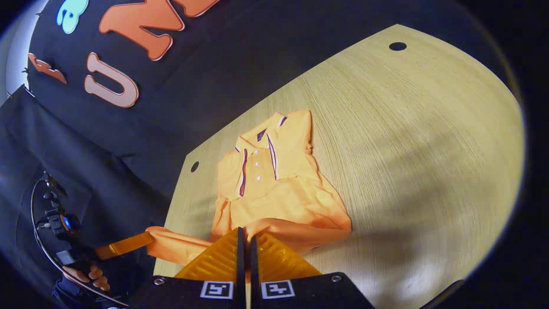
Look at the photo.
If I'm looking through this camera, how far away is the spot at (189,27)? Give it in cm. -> 35.8 cm
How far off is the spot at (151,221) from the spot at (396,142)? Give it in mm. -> 1336 mm
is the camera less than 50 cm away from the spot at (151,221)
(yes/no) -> No
